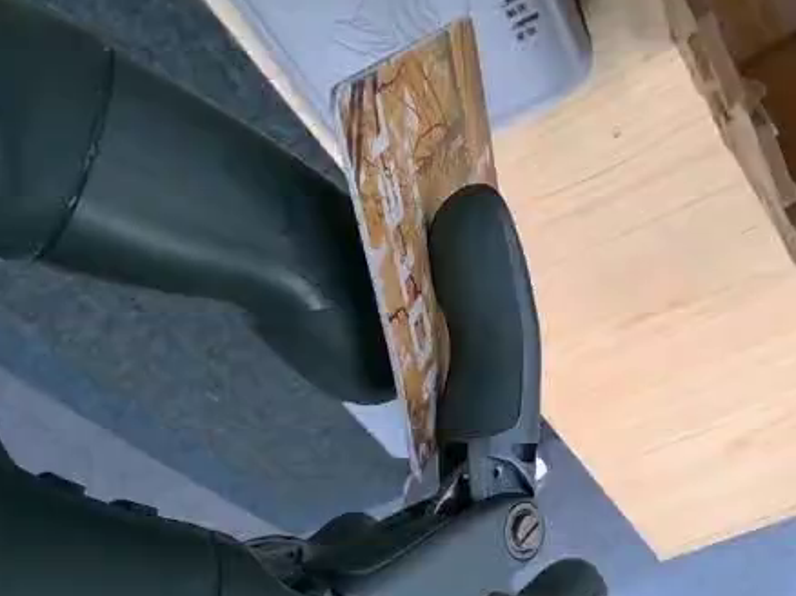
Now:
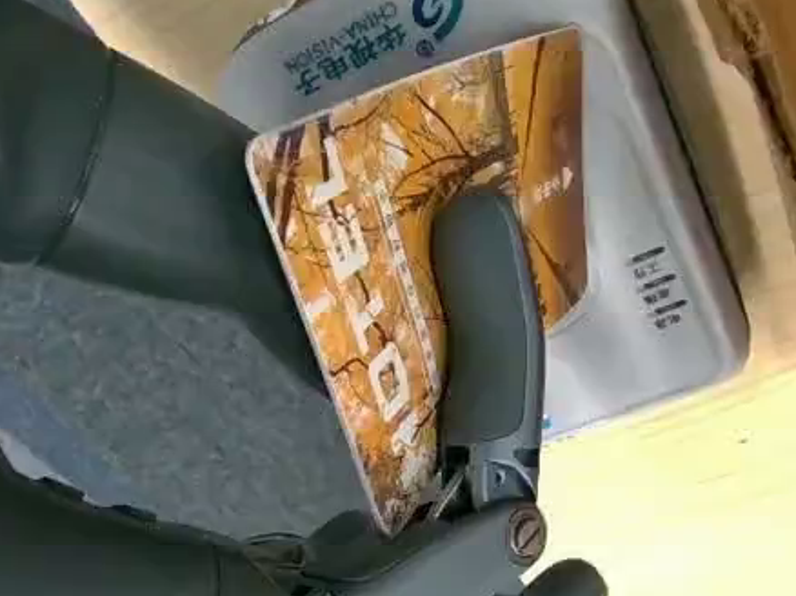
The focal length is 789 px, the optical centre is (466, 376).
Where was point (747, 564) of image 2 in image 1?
[632, 256]
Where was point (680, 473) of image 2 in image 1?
[568, 172]
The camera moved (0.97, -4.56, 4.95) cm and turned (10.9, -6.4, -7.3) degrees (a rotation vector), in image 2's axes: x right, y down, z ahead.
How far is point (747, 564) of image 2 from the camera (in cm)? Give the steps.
In image 1: (632, 256)
Lens distortion: small
Without the rotation = (632, 256) rotated by (-10.9, 6.4, 7.3) degrees = (730, 434)
Disparity in y = 434 − 564 = -130 px
Pixels from centre = 434 − 376 = 58 px
Depth = (focal length × move down − pixels from centre × move ahead) / disparity = (789 × (-4.56) − 58 × 4.95) / (-130) = (-3597.84 − 287.1) / (-130) = -3884.94 / (-130) = 29.9 cm
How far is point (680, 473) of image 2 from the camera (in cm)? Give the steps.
In image 1: (568, 172)
Lens distortion: small
Without the rotation = (568, 172) rotated by (-10.9, 6.4, 7.3) degrees = (671, 343)
Disparity in y = 343 − 473 = -130 px
Pixels from centre = 343 − 376 = -33 px
Depth = (focal length × move down − pixels from centre × move ahead) / disparity = (789 × (-4.56) − (-33) × 4.95) / (-130) = (-3597.84 − (-163.35)) / (-130) = -3434.49 / (-130) = 26.4 cm
